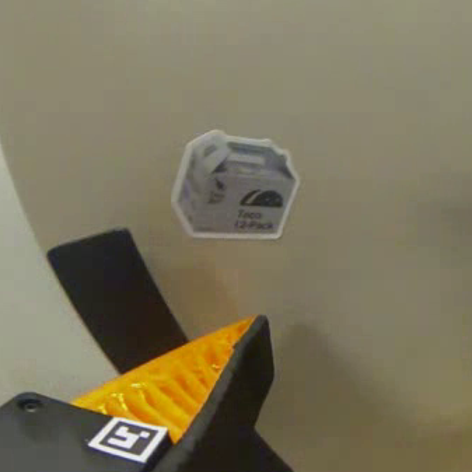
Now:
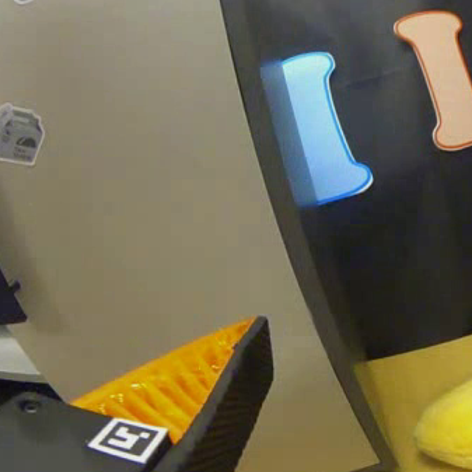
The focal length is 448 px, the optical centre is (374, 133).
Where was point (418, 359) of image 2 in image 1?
out of view
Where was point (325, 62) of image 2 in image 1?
out of view
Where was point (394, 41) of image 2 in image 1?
out of view
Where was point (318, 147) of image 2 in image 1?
out of view
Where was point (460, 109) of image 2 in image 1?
out of view
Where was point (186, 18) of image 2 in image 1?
out of view
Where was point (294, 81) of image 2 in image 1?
out of view
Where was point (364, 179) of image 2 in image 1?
out of view
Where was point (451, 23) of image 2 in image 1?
out of view
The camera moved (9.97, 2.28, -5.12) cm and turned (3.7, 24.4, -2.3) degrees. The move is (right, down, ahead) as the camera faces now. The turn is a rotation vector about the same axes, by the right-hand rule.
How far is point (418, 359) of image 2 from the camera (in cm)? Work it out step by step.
Match in image 1: out of view, so can't triangulate
Depth by eye: about 76.1 cm
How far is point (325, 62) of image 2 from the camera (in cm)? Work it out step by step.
Match in image 1: out of view, so can't triangulate
Depth by eye: about 79.7 cm
